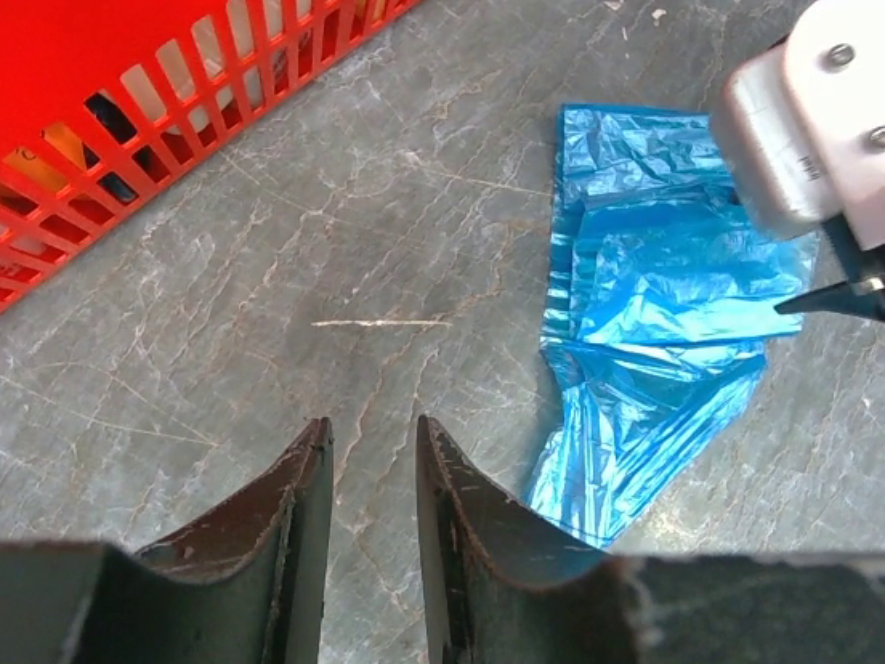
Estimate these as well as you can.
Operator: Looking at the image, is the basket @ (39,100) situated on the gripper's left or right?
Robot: left
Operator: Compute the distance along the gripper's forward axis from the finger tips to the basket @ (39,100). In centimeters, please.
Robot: around 10.4 cm
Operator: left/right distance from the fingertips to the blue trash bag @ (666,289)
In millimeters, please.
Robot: 139 mm right
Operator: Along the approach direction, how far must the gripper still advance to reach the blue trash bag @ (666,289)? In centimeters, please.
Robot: around 13.7 cm
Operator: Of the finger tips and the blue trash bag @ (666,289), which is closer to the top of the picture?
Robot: the blue trash bag @ (666,289)
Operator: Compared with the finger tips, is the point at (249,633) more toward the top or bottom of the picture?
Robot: bottom
